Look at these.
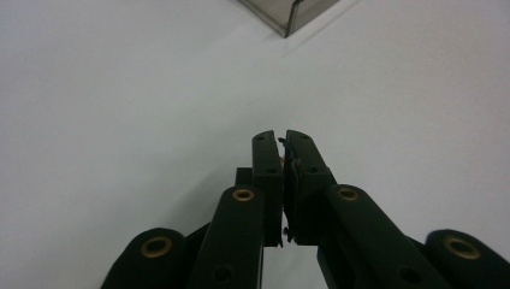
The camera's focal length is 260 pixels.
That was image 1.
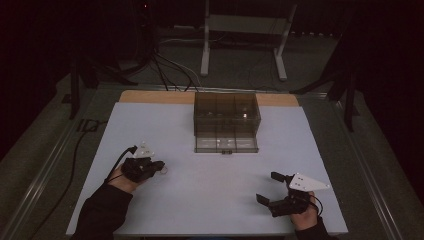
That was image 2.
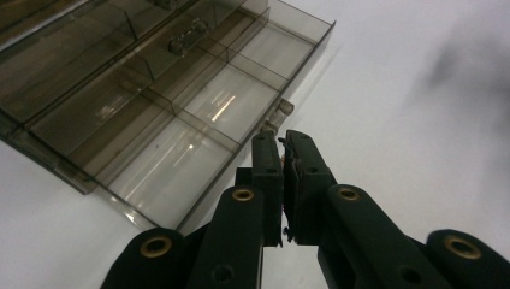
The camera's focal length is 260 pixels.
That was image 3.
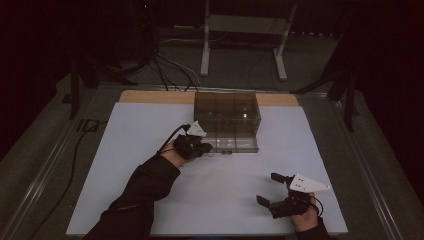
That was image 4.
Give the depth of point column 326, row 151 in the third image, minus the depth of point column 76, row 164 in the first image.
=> 4.6 cm.
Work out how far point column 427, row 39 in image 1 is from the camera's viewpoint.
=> ~20.9 cm.
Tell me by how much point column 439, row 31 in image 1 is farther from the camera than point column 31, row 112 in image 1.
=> ~4.3 cm.
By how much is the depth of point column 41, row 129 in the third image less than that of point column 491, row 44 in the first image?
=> 8.2 cm.
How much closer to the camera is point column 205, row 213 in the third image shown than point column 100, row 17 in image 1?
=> 3.5 cm.
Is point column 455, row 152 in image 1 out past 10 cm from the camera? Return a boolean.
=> True
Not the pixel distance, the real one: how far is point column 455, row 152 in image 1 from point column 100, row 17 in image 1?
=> ~27.9 cm.
